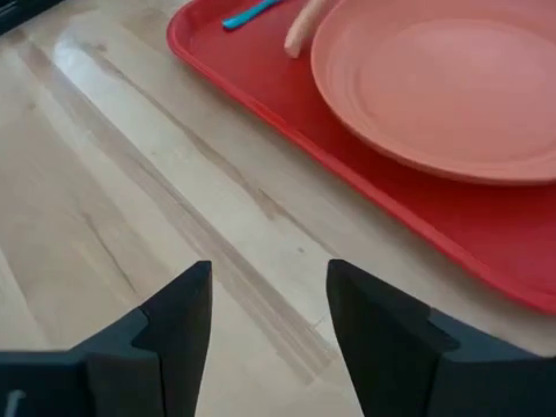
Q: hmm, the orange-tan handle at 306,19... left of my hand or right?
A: Right
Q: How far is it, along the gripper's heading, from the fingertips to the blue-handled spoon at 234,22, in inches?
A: About 14.3 inches
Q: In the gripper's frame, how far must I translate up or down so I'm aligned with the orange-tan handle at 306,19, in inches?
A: 4.1 inches up
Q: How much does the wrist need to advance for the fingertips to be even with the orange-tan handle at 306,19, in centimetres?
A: About 31.1 centimetres
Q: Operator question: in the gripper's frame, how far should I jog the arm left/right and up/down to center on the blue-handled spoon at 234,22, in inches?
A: 0.3 inches to the left, 4.1 inches up
